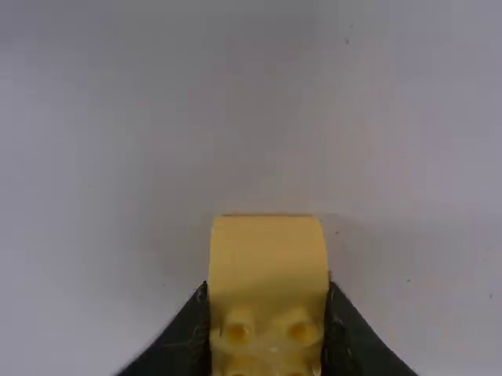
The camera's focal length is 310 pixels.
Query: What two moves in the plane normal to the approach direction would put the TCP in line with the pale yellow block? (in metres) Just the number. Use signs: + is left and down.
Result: [-0.003, -0.016]
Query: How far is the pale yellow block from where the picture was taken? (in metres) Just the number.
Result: 0.081
